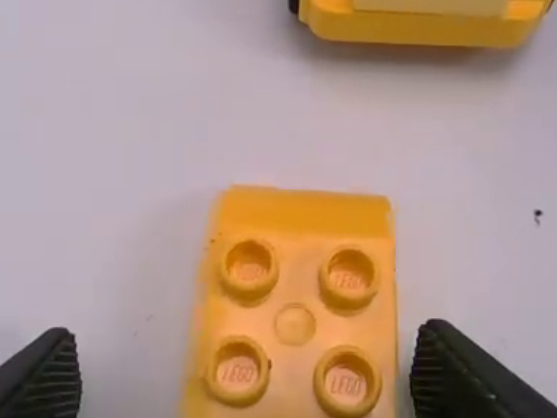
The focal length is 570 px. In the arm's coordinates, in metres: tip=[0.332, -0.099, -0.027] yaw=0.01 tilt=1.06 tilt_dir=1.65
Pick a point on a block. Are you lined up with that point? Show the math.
Block: pixel (295, 339)
Where the gripper would land if lowered straight down: (247, 355)
Error right in the image ≈ 0.009 m
Error up in the image ≈ 0.000 m
Image right, in the arm's axes = (cos(yaw), sin(yaw)) = (cos(0.01), sin(0.01)) = (1.000, 0.010)
Image up, in the arm's axes = (-sin(yaw), cos(yaw)) = (-0.010, 1.000)
Move = error right × image right + error up × image up = 0.009 × (1.000, 0.010) + 0.000 × (-0.010, 1.000) = (0.009, 0.000) m
Goal = tip + move = (0.332, -0.099) + (0.009, 0.000) = (0.341, -0.099) m
Length of the move = √(0.009² + 0.000²) = 0.009 m
Lined up (within 0.02 m)? 0.009 < 0.02, so yes
